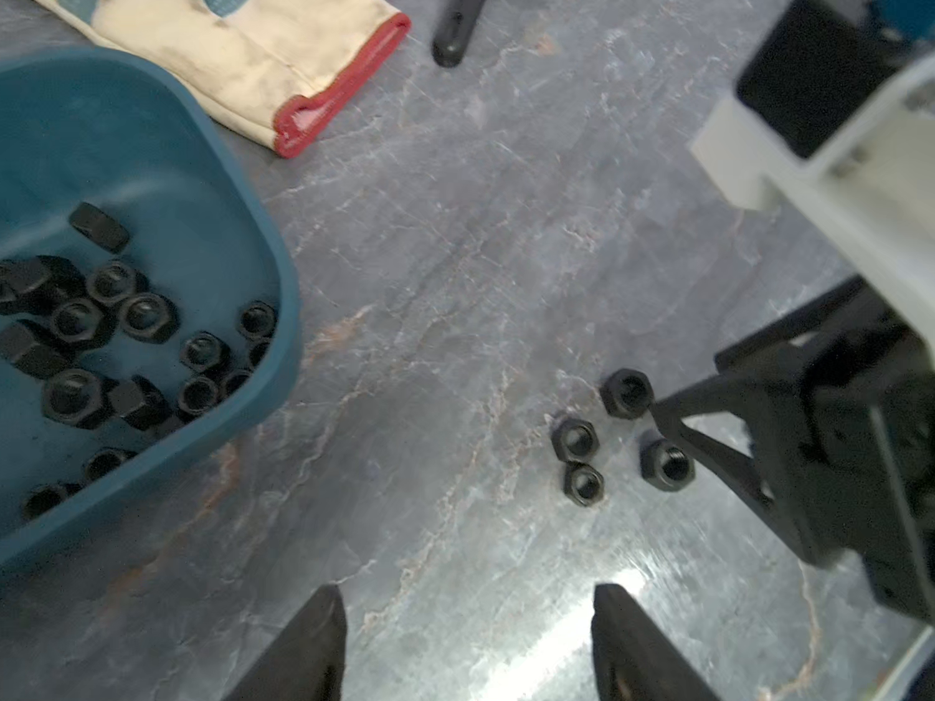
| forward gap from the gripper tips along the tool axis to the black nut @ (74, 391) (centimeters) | 10.3 |
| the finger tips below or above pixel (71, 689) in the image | above |
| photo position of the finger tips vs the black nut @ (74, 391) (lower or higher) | lower |
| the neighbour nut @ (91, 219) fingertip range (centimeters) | 23.5 |
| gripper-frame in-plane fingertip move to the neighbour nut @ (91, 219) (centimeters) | left: 17.6, then up: 5.7 |
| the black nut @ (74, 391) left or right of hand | left |
